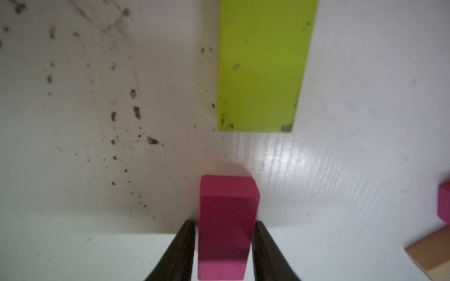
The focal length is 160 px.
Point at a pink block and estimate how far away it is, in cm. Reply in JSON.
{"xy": [228, 194], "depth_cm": 7.2}
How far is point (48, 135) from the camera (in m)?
0.070
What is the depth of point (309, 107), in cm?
7.1
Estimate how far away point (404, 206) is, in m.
0.096
